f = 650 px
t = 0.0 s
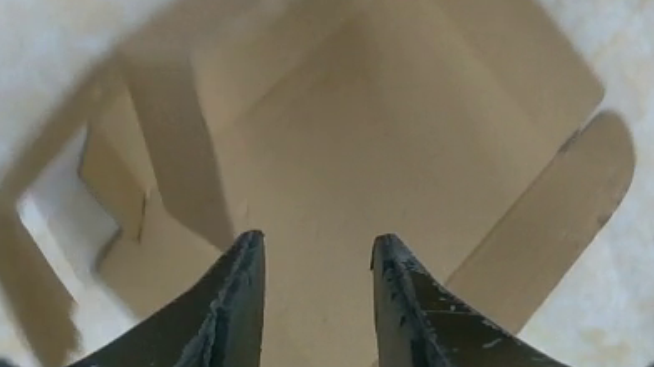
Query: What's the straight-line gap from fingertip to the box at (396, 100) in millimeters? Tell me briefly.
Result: About 339 mm straight-line.
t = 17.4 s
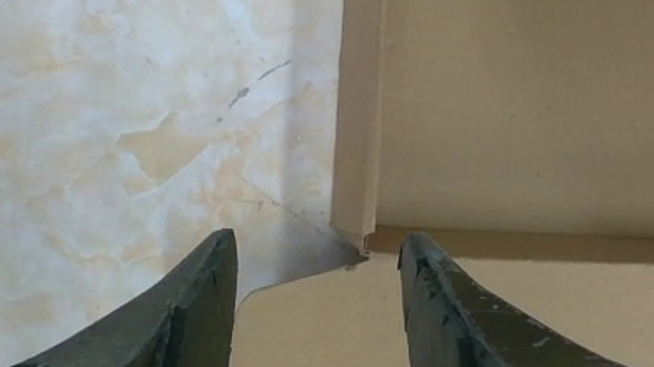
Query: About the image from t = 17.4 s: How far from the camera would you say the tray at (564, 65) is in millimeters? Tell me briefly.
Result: The camera is 364 mm from the tray at (564, 65).
